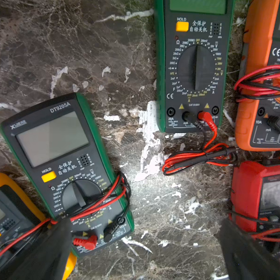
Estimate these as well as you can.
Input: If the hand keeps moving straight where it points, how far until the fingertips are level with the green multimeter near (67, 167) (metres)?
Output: The green multimeter near (67, 167) is 0.075 metres ahead.
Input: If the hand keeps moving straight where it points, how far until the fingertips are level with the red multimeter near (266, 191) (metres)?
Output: The red multimeter near (266, 191) is 0.087 metres ahead.
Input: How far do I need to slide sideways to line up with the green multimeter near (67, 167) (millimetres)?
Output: Approximately 83 millimetres to the left.
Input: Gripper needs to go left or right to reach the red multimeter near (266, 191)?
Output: Right!
